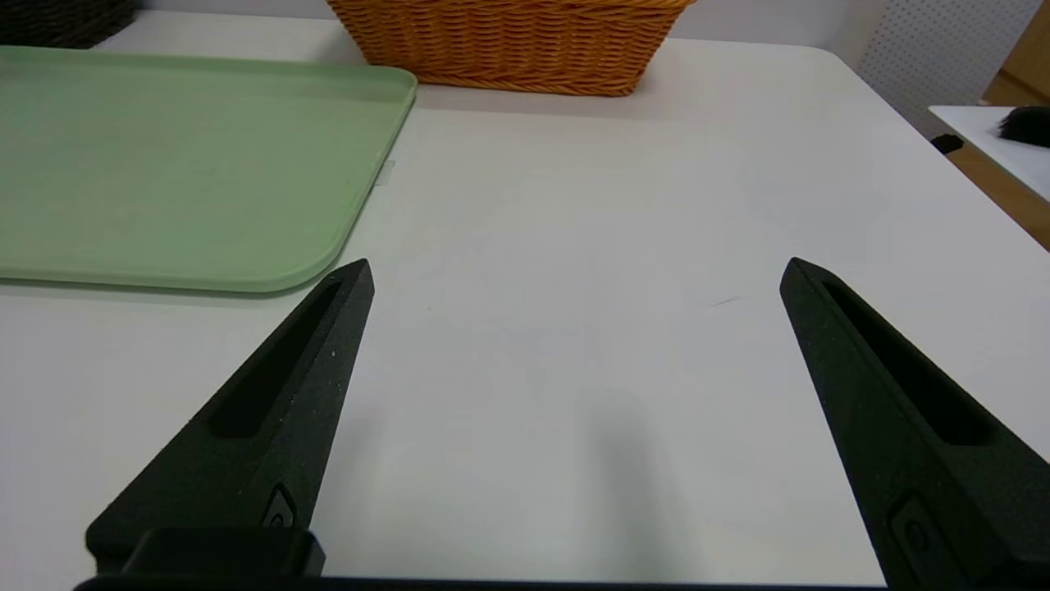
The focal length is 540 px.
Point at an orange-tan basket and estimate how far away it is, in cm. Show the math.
Location: (537, 46)
Edges: (360, 48), (658, 48)
Size in pixels = 658 − 360 = 298 px
Actual size ≈ 23.5 cm
Distance from the camera = focal length × actual size ÷ size in pixels = 540 × 23.5 ÷ 298 = 42.6 cm
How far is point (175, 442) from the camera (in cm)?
7.5
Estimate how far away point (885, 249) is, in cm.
30.4
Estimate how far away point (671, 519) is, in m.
0.18
